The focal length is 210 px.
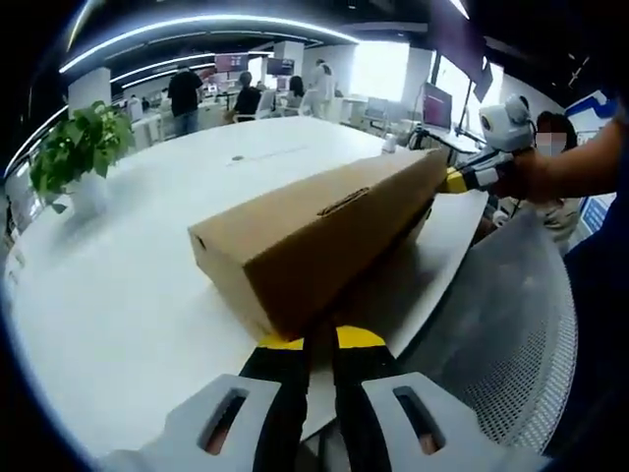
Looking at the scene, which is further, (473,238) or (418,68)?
(418,68)

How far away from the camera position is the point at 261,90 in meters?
2.25

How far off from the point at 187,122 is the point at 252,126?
1.98 m

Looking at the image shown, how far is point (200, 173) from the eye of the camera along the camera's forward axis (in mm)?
468

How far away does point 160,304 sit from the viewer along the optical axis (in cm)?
19.4

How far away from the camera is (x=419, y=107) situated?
337.9 centimetres

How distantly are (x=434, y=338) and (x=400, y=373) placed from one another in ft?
0.66

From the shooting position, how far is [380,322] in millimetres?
223

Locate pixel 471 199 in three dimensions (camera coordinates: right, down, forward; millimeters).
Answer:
(474, -112, 532)

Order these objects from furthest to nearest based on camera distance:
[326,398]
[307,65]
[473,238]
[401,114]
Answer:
[307,65], [401,114], [473,238], [326,398]

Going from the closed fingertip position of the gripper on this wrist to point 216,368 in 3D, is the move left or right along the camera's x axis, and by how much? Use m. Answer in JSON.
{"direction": "left", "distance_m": 0.104}

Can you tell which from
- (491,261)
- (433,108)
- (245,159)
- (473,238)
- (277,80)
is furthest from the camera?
(277,80)

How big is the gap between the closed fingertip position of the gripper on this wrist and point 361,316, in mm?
122

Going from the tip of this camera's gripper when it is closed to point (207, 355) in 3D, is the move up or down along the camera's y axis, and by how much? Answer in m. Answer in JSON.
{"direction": "down", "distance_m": 0.076}

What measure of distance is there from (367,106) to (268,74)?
2281 mm

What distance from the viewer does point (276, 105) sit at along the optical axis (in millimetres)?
3041

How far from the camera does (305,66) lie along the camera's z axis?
4.26 m

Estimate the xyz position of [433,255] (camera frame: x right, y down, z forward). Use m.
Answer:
(0.191, 0.036, 0.319)

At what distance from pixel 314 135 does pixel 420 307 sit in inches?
30.77

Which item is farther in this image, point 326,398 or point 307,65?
point 307,65

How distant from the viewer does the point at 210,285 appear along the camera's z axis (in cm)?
23.2

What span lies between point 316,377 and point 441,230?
358 mm

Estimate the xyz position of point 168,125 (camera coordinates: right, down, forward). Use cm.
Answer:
(-211.5, -149.6, 196.8)

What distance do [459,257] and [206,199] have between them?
1.668ft

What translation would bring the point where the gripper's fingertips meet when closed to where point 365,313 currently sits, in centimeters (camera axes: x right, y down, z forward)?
(5.3, 4.3, 10.6)

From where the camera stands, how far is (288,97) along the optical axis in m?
2.72

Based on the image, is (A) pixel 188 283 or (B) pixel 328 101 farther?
(B) pixel 328 101
